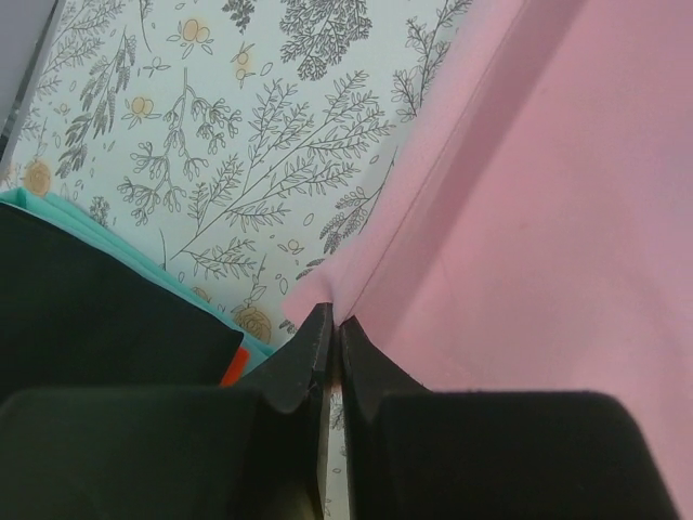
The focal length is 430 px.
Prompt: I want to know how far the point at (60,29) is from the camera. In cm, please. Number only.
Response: 29.3

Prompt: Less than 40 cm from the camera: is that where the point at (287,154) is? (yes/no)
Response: Yes.

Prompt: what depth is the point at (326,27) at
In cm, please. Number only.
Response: 22.6

